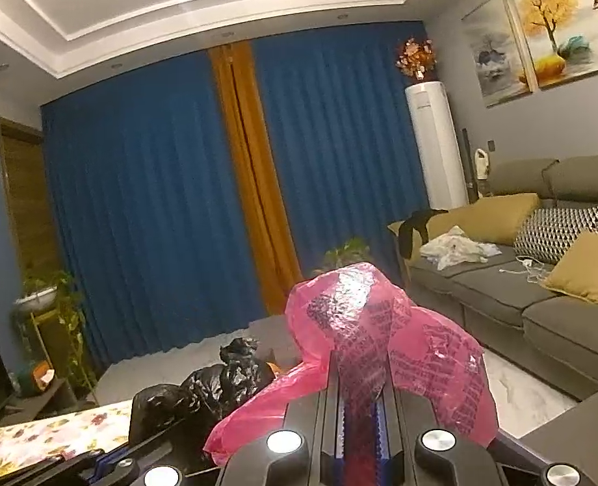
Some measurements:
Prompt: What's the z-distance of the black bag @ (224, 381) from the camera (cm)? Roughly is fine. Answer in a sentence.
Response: The picture puts the black bag @ (224, 381) at a depth of 20 centimetres.

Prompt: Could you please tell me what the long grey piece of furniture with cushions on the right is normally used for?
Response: Sitting and relaxing.

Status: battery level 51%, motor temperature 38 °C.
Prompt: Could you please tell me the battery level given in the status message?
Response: The battery level is 51%.

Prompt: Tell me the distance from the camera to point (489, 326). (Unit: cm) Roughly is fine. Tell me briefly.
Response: The distance between the lens and point (489, 326) is 178 centimetres.

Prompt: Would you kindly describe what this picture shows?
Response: A gripper is by a crumpled pink plastic bag in a living room, with black plastic nearby, blue and orange curtains behind, and a grey sofa with cushions on the right.

